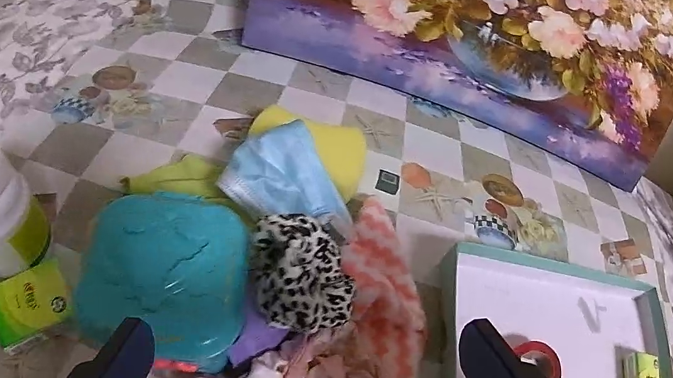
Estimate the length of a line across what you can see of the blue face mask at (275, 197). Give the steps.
Real size ≈ 6.2 cm
Opposite edges: (247, 211), (327, 173)
Apparent size = √((327 − 247)² + (211 − 173)²) = 89 px
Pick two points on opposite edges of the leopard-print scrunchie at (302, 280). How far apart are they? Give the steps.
Real size ≈ 5.9 cm
Opposite edges: (295, 213), (306, 335)
Apparent size = √((306 − 295)² + (335 − 213)²) = 122 px
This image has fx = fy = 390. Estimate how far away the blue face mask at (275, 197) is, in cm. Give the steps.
Depth = focal length × real size / apparent size = 390 × 6.2 / 89 = 27.2 cm
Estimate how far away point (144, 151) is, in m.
0.32
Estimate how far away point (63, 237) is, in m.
0.25
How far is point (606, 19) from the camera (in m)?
0.31
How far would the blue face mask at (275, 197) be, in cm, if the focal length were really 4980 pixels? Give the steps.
Depth = focal length × real size / apparent size = 4980 × 6.2 / 89 = 346.9 cm
